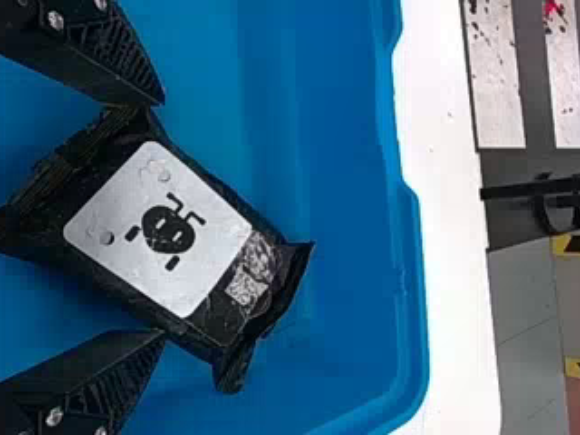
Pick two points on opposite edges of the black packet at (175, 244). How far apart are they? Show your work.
Actual span ≈ 12.8 cm
Edge pixels: (41, 162), (283, 310)
Apparent span = √((283 - 41)² + (310 - 162)²) = 284 px
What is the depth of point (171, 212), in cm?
17.2
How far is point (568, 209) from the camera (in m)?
2.101
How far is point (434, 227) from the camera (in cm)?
33.1
